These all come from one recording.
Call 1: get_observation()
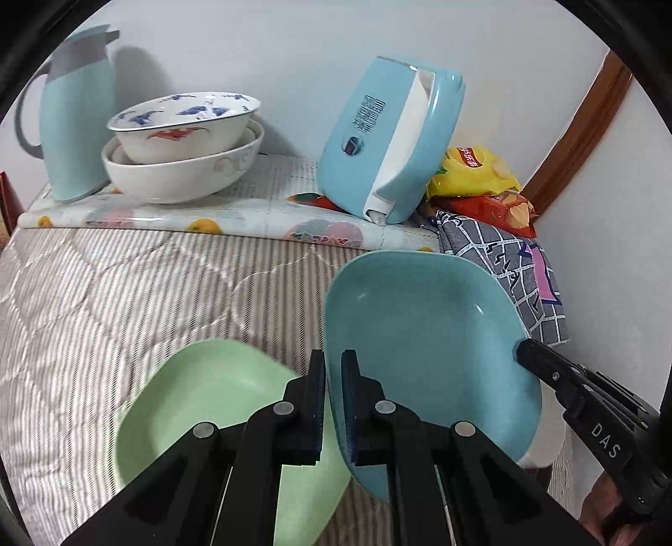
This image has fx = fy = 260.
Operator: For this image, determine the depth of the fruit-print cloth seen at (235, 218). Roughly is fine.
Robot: Approximately 9 inches.
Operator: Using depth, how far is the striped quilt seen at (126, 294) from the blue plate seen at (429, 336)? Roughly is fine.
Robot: Around 10 inches.
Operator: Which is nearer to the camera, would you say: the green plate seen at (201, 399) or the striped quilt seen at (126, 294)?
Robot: Should be the green plate.
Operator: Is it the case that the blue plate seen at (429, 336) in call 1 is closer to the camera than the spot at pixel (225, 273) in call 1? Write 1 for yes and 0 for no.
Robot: 1
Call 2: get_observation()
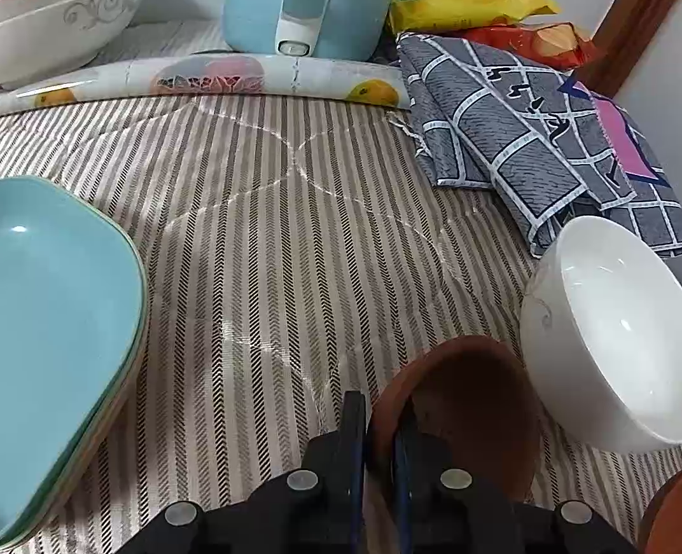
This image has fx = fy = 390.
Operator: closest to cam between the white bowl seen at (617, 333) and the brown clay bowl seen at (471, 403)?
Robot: The brown clay bowl sits closer.
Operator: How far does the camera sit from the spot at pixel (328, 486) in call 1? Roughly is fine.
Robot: 5 inches, roughly.
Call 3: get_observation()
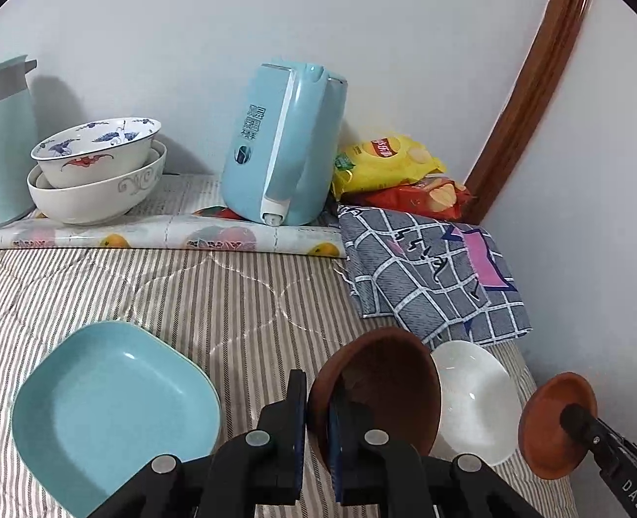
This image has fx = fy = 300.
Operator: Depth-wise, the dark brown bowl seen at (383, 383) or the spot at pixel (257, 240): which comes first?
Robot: The dark brown bowl seen at (383, 383).
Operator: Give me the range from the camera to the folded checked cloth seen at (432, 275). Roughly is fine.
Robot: Approximately 14 inches.
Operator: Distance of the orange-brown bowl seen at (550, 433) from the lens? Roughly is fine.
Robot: About 5 inches from the camera.
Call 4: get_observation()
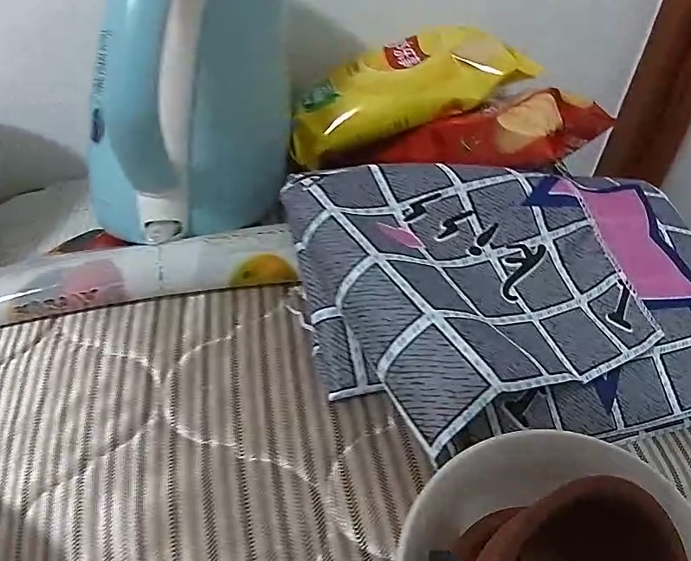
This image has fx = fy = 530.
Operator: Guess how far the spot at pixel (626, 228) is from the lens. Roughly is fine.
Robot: 12 inches from the camera.
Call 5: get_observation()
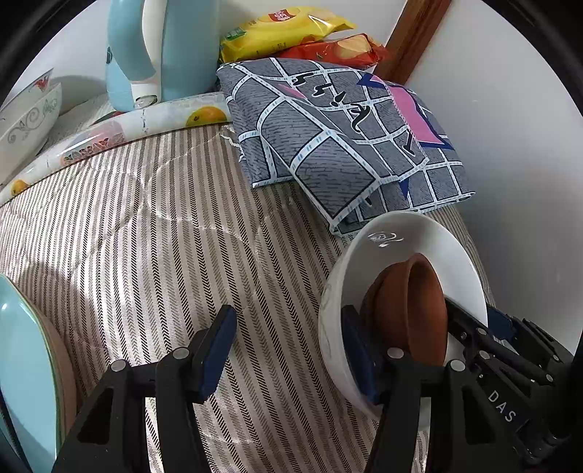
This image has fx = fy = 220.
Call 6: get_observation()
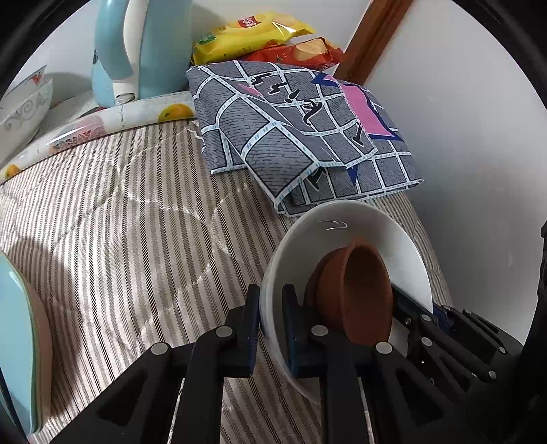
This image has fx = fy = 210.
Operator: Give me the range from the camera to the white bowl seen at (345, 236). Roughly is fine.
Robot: Maybe 5 inches.
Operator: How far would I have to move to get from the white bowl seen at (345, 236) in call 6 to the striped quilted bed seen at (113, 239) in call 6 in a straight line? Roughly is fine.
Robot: About 7 inches apart.
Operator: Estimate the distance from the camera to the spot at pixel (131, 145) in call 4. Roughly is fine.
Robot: About 10 inches from the camera.
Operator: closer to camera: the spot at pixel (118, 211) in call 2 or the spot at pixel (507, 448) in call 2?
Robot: Closer: the spot at pixel (507, 448) in call 2
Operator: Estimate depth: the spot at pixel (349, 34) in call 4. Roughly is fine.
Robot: Close to 17 inches.
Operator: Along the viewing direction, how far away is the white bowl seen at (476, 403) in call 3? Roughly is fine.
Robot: Its depth is about 10 inches.
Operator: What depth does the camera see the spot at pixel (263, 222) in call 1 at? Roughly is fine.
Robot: 10 inches, roughly.
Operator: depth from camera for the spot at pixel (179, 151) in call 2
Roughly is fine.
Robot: It's about 8 inches away.
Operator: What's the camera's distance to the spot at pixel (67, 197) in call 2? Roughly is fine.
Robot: The camera is 5 inches from the spot at pixel (67, 197) in call 2.
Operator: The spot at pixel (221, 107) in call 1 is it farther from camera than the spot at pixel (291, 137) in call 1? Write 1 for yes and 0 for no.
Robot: 0
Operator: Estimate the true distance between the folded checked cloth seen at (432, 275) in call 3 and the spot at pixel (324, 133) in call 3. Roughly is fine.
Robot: It's about 8 inches.
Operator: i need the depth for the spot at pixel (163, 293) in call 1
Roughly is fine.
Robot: 8 inches, roughly.
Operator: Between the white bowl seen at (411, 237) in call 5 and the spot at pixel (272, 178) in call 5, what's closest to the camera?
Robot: It's the white bowl seen at (411, 237) in call 5.
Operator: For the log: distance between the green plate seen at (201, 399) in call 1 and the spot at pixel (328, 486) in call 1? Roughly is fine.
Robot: Estimated: 4 inches.
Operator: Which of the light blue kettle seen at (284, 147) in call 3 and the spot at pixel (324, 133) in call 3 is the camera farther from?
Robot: The spot at pixel (324, 133) in call 3 is deeper.
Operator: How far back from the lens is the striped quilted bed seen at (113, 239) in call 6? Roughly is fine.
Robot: Depth: 5 inches.
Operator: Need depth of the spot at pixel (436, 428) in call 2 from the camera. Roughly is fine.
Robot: Approximately 5 inches.
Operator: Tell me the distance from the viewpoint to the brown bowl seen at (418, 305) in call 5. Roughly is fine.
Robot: Approximately 5 inches.
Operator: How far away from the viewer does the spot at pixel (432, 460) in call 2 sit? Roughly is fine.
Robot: That's 3 inches.
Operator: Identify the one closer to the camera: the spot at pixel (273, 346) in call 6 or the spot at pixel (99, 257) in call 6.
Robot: The spot at pixel (273, 346) in call 6, it seems.
